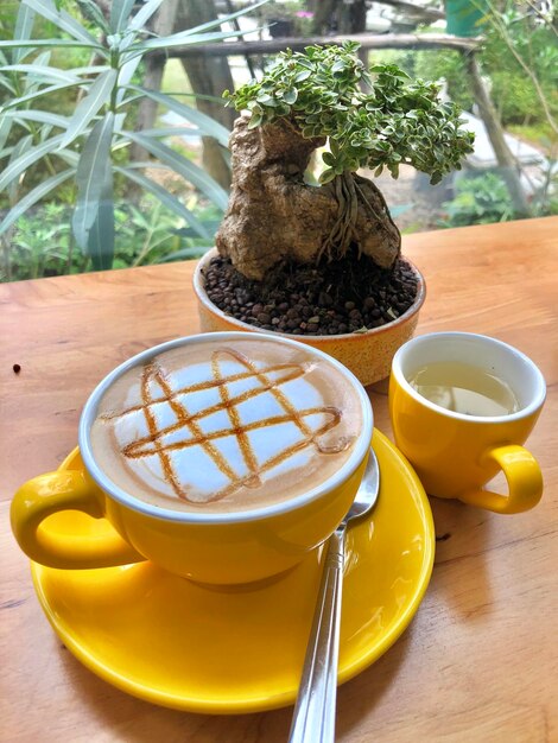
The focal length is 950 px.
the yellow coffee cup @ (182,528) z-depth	34 cm.
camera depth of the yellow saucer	37 cm.
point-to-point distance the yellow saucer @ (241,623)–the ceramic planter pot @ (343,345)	16 cm.
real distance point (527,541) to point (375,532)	7 cm.
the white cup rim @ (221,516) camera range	34 cm.
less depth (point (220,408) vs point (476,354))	Point (220,408).
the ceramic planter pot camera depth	47 cm.
